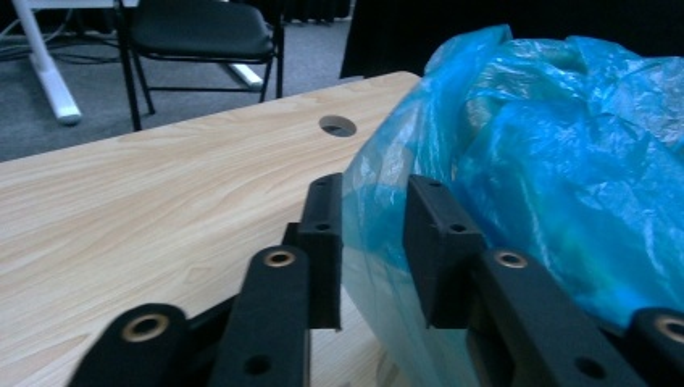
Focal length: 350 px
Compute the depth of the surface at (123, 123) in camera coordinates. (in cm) About 129.8 cm.
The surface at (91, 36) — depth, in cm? About 164.4 cm.
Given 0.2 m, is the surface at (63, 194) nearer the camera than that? No.
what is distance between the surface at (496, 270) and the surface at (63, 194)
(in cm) About 34.7 cm.
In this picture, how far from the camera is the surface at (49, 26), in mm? About 1549 mm.
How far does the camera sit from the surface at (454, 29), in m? About 1.263 m.
